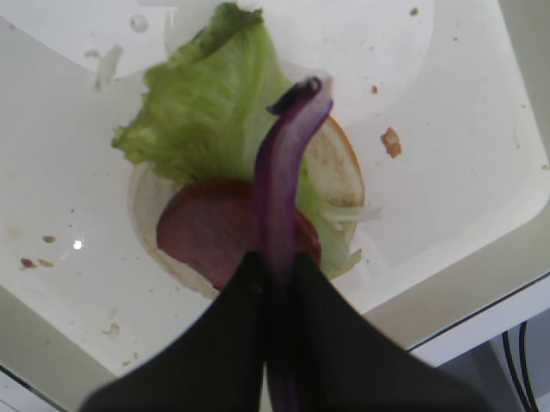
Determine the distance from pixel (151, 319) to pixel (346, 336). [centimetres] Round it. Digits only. 15
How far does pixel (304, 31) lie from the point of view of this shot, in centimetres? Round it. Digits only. 15
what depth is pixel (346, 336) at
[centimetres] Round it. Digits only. 7
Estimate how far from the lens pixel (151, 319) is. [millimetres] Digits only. 203
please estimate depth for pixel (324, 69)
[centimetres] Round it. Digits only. 16
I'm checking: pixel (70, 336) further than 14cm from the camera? Yes
